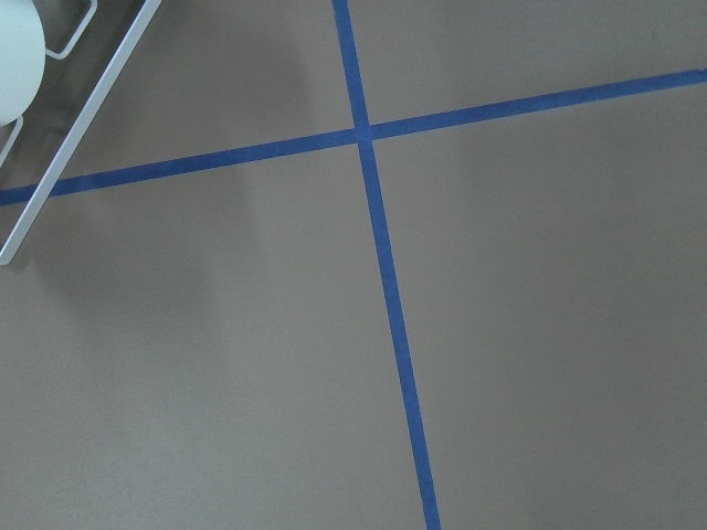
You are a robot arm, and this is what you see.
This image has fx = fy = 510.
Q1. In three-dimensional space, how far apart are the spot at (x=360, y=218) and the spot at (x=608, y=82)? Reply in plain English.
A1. That's roughly 19.0 centimeters.

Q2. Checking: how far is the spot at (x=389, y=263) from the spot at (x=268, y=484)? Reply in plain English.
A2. I'd say 17.0 centimeters.

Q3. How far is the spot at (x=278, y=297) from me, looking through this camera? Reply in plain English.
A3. Depth: 34.3 centimeters.

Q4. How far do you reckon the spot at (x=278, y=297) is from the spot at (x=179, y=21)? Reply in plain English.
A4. About 19.0 centimeters.

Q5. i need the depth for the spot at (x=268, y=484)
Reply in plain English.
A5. It's roughly 34.8 centimeters from the lens.

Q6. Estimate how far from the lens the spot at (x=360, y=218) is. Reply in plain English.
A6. 34.3 centimeters.

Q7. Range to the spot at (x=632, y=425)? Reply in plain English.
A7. 35.7 centimeters.

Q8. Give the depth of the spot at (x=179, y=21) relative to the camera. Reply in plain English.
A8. 33.2 centimeters from the camera.

